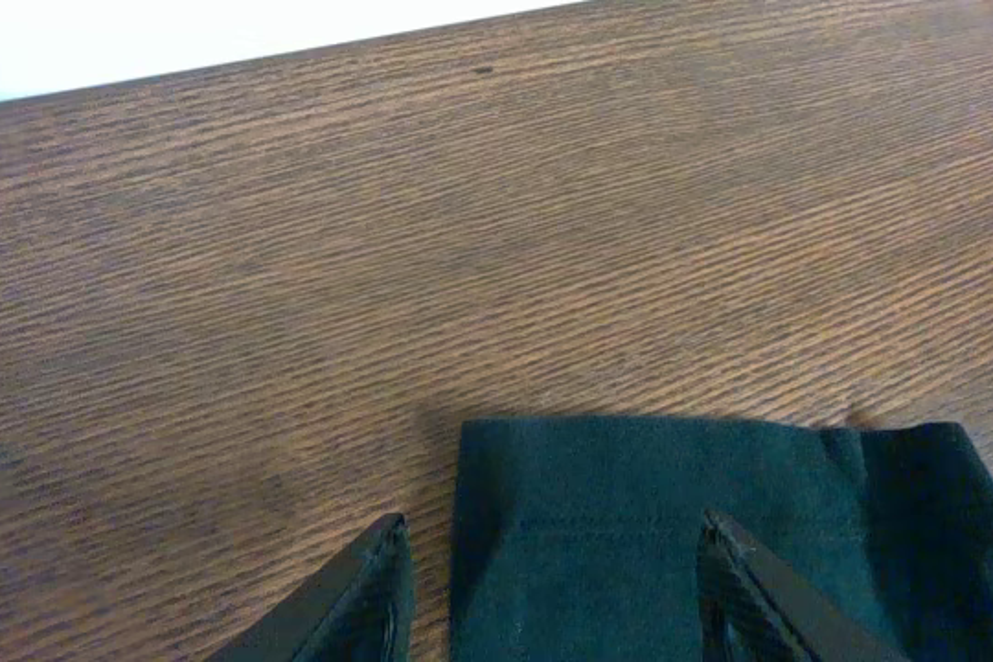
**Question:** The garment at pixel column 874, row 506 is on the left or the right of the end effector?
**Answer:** right

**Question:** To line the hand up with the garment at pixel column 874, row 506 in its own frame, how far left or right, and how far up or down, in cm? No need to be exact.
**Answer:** right 8 centimeters, down 3 centimeters

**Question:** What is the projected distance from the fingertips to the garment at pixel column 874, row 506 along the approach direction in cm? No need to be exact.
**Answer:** 4 centimeters

